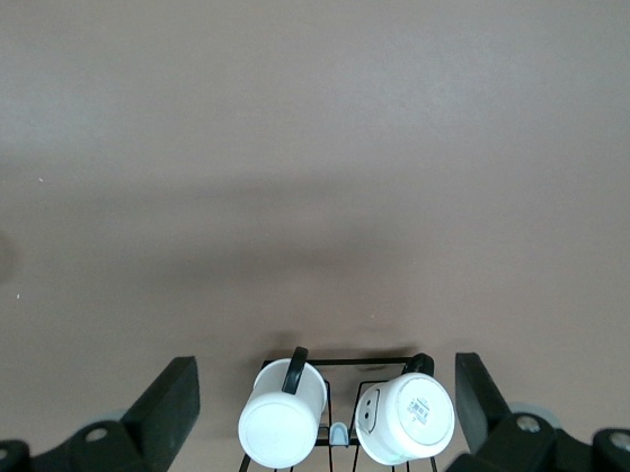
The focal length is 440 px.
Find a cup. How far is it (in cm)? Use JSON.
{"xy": [280, 418], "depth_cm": 48.3}
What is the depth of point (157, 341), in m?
0.62
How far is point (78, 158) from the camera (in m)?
0.57
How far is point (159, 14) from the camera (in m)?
0.54
